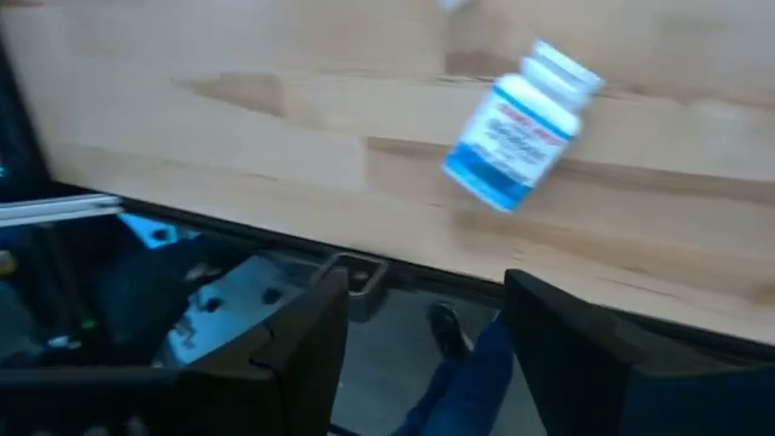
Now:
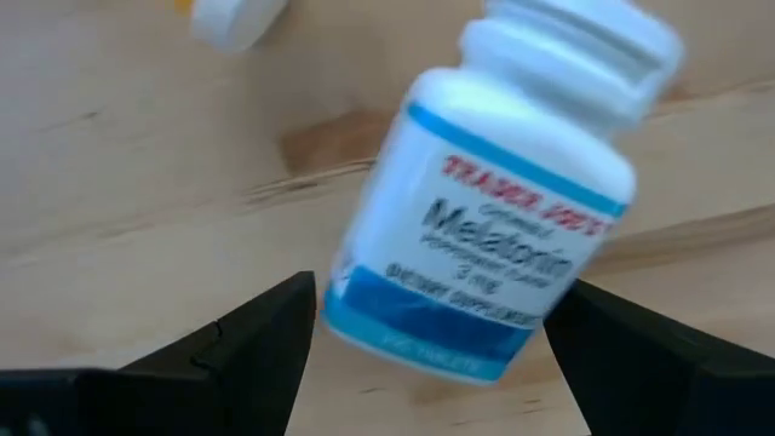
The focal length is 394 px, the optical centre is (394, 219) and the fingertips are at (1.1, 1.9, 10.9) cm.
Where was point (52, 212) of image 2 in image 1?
[345, 57]
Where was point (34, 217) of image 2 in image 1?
[337, 57]
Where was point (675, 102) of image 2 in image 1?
[631, 96]
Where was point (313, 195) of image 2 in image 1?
[451, 86]
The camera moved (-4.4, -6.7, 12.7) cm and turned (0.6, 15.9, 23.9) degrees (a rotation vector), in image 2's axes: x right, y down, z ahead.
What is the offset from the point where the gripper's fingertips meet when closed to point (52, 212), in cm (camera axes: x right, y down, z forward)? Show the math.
In image 1: (345, 57)
Lens distortion: small
Corrected for the turn = (345, 57) rotated by (-0.6, -15.9, -23.9) degrees = (161, 106)
Shift in x = 161 - 52 = 109 px
Pixels from centre = 161 - 394 = -233 px
Depth = (focal length * move right - pixels from centre * move ahead) / shift = (394 * (-4.4) - (-233) * 12.7) / 109 = (-1733.6 - (-2959.1)) / 109 = 1225.5 / 109 = 11.2 cm
Right of the camera: about -9.9 cm
Down from the camera: about -0.2 cm
Offset = (right, down, depth) - fingertips = (-9.9, -0.2, 11.2) - (1.1, 1.9, 10.9) = (-11.0, -2.1, 0.3) cm
Between the fingers? no
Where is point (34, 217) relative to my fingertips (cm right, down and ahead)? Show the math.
In image 1: (337, 57)
Lens distortion: small
Corrected for the turn = (337, 57) rotated by (-0.6, -15.9, -23.9) degrees = (152, 109)
Shift in x = 152 - 34 = 118 px
Pixels from centre = 152 - 394 = -242 px
Depth = (focal length * move right - pixels from centre * move ahead) / shift = (394 * (-4.4) - (-242) * 12.7) / 118 = (-1733.6 - (-3073.4)) / 118 = 1339.8 / 118 = 11.4 cm
Right of the camera: about -10.6 cm
Down from the camera: about -0.1 cm
Offset = (right, down, depth) - fingertips = (-10.6, -0.1, 11.4) - (1.1, 1.9, 10.9) = (-11.7, -2.0, 0.5) cm
Between the fingers? no
